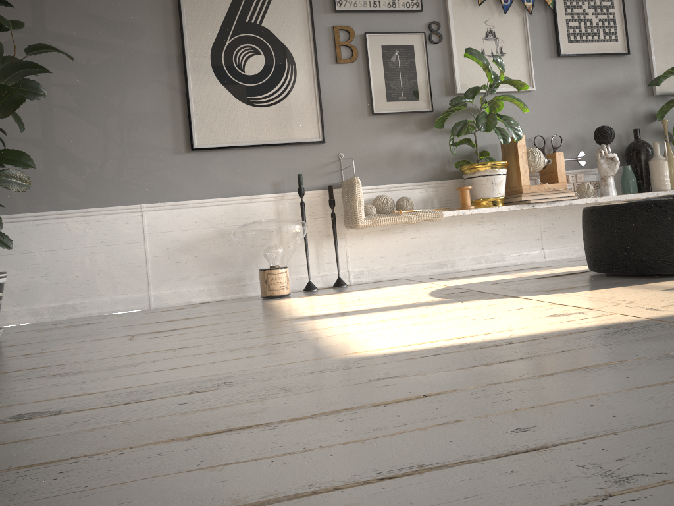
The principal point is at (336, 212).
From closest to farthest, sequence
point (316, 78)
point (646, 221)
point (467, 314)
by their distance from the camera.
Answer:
point (467, 314), point (646, 221), point (316, 78)

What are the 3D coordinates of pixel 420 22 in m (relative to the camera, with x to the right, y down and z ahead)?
(0.55, -1.26, 3.83)

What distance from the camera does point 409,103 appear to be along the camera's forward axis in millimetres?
3759

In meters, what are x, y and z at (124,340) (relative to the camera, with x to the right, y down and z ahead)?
(-0.81, 0.49, 2.23)

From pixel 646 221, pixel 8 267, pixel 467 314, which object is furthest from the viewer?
pixel 8 267

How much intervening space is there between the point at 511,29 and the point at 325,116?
4.76 feet

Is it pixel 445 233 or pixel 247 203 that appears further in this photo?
pixel 445 233

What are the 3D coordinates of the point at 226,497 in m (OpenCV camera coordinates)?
(-0.14, 0.37, 0.76)

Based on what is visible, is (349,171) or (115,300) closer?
(115,300)

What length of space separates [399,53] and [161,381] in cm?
284

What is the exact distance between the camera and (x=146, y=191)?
3.37 meters

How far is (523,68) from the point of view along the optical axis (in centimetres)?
397

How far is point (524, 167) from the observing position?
3664mm

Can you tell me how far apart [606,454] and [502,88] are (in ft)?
11.2

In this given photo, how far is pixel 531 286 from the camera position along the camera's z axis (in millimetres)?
2630

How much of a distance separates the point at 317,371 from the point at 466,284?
1678 mm

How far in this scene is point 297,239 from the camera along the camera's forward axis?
3179mm

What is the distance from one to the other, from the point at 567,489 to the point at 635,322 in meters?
1.08

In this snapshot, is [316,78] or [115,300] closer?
[115,300]

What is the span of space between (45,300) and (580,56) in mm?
3780

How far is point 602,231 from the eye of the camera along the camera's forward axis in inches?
106

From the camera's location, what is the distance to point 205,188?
3447 mm

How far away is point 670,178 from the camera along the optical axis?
3954mm
